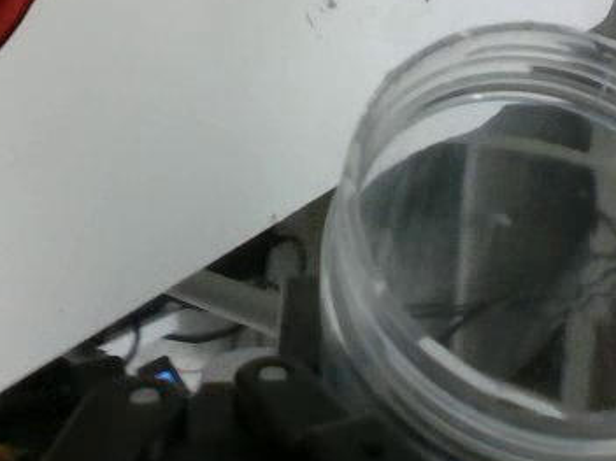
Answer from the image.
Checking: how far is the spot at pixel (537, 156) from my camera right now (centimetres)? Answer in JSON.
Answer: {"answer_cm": 19.8}
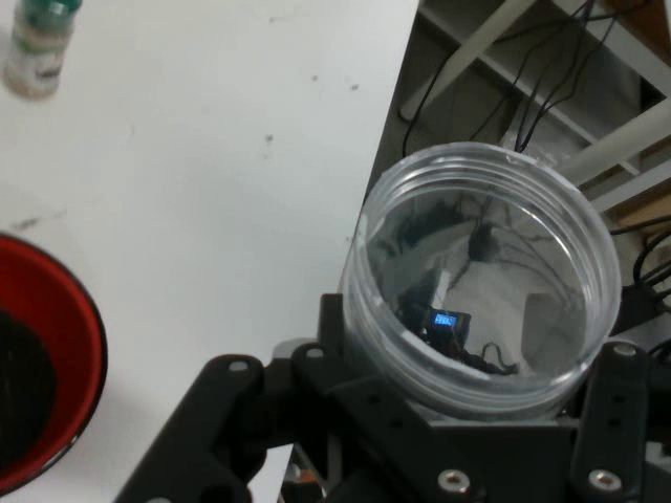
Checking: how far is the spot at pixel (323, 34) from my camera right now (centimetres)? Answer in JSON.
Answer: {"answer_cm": 65.8}
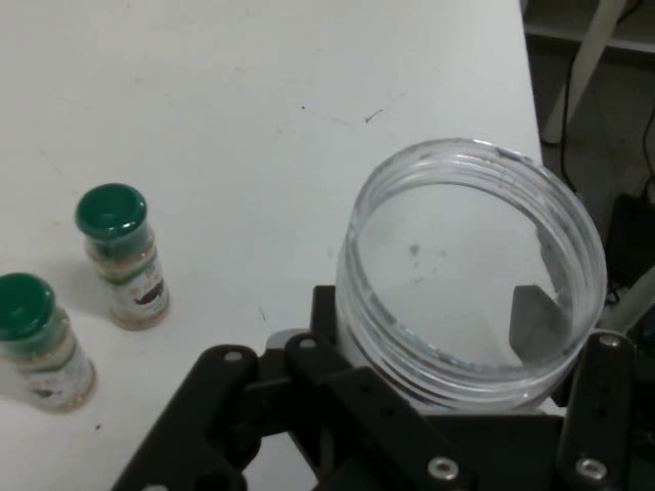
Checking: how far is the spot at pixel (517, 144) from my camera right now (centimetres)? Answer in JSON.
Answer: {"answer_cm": 52.0}
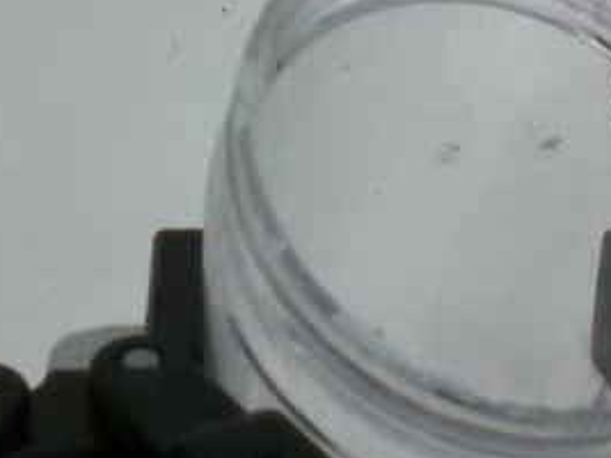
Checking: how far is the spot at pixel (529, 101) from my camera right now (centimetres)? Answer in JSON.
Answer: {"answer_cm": 19.6}
